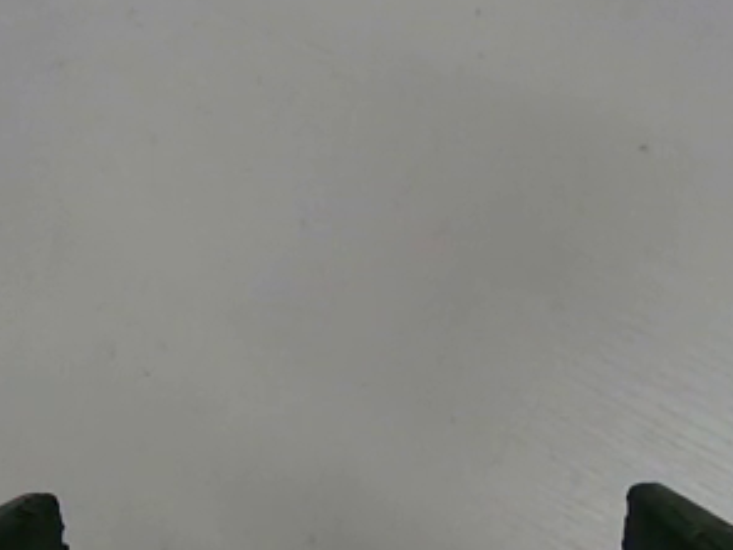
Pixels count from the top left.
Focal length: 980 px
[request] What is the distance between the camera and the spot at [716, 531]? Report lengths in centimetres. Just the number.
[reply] 12
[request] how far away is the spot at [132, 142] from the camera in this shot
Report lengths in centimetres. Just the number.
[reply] 36
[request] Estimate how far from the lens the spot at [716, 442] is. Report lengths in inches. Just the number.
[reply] 12
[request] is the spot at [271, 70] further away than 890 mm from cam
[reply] nope
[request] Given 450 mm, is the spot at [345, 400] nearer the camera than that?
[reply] yep
